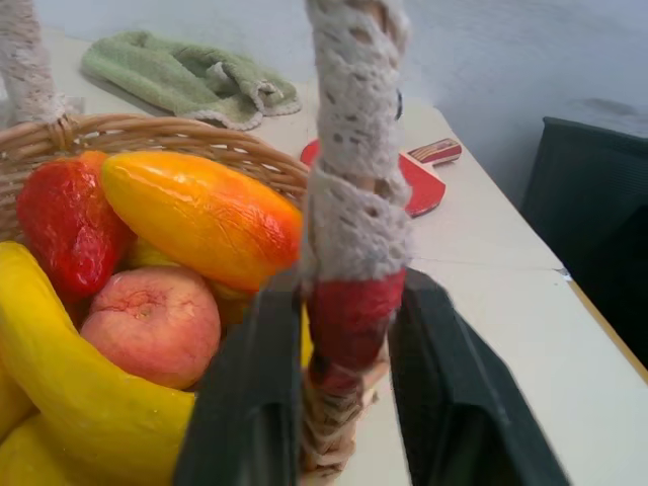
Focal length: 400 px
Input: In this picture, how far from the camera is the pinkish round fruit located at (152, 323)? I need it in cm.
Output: 15.7 cm
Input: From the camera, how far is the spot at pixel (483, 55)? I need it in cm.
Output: 68.2 cm
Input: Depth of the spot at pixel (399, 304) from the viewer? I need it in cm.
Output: 7.4 cm
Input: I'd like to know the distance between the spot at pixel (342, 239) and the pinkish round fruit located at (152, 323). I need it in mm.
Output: 119 mm
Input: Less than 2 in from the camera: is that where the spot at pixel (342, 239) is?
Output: No
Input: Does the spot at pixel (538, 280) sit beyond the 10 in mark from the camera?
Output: Yes
